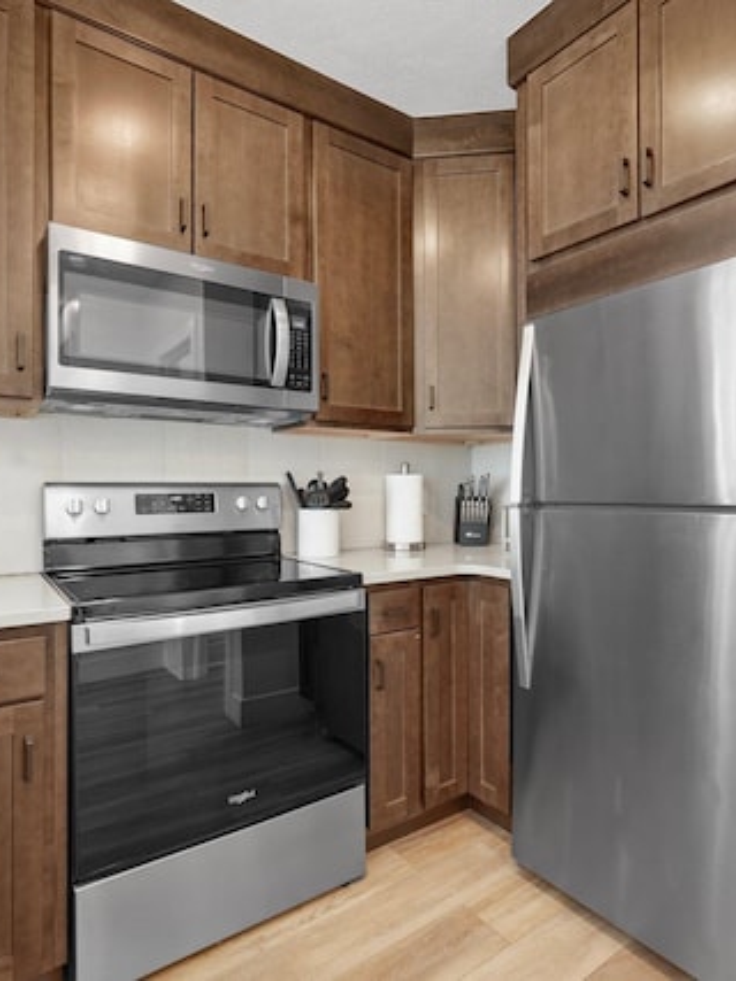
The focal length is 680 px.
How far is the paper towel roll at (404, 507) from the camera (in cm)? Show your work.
Opposite edges: (404, 464), (404, 551)
True span ≈ 33.9 cm
Span in the image = 551 − 464 = 87 px
Distance = focal length × true span ÷ span in the image = 680 × 33.9 ÷ 87 = 265.0 cm
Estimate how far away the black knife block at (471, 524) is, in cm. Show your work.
Opposite edges: (473, 495), (473, 546)
True span ≈ 21.5 cm
Span in the image = 546 − 495 = 51 px
Distance = focal length × true span ÷ span in the image = 680 × 21.5 ÷ 51 = 286.7 cm
